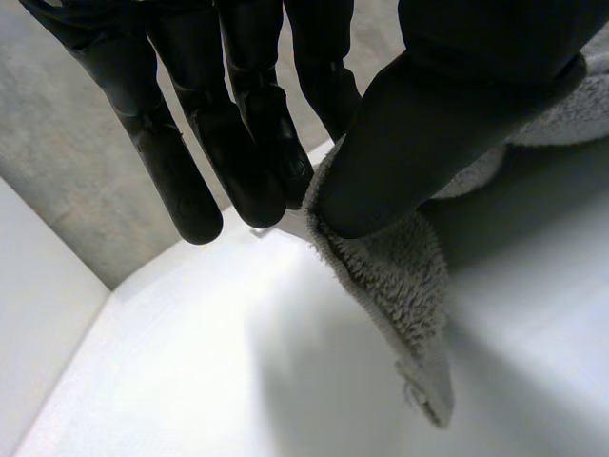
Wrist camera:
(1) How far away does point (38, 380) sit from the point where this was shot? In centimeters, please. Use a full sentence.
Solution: The camera sees point (38, 380) at a depth of 37.9 centimeters.
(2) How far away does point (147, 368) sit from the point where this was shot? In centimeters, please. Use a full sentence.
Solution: The camera sees point (147, 368) at a depth of 30.7 centimeters.
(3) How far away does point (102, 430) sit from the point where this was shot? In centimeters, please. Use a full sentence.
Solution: The camera sees point (102, 430) at a depth of 26.7 centimeters.
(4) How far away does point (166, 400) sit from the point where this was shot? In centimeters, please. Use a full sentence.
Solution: The camera sees point (166, 400) at a depth of 25.4 centimeters.
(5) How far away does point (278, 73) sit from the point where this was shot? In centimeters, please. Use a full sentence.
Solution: The camera sees point (278, 73) at a depth of 60.5 centimeters.
